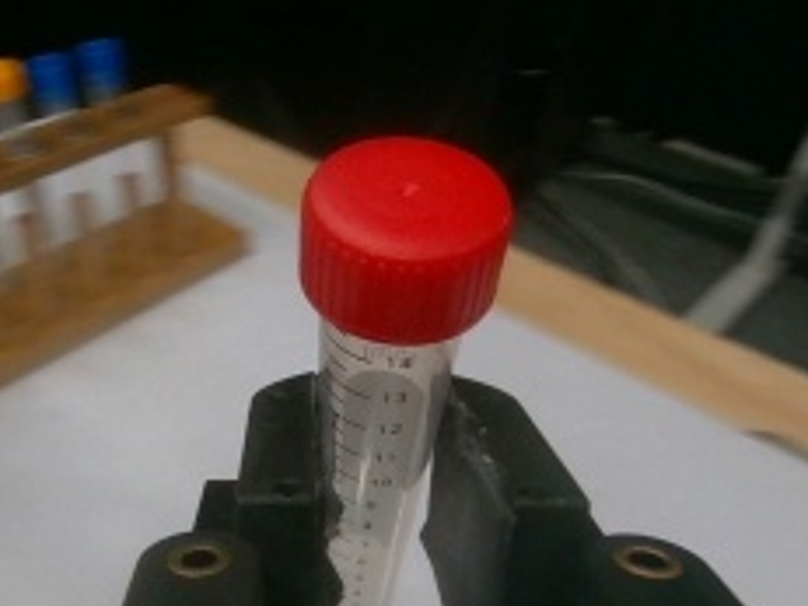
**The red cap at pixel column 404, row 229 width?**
1.6 centimeters

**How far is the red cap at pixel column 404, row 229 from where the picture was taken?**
5.9 centimeters

